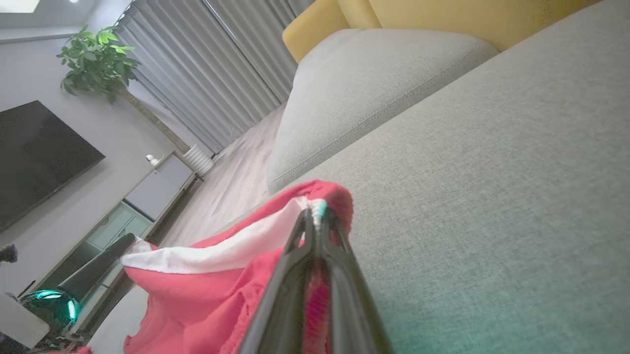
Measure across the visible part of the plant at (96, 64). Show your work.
True span ≈ 72.7 cm
Endpoints: (68, 93), (117, 45)
Span in the image = √((117 − 68)² + (93 − 45)²) = 69 px
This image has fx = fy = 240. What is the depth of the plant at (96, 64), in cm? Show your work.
Distance = focal length × true span ÷ span in the image = 240 × 72.7 ÷ 69 = 252.9 cm
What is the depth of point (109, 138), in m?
2.575
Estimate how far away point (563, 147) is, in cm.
14.3
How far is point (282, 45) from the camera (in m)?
3.145
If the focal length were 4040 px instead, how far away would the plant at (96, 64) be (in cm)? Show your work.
Distance = focal length × true span ÷ span in the image = 4040 × 72.7 ÷ 69 = 4256.6 cm
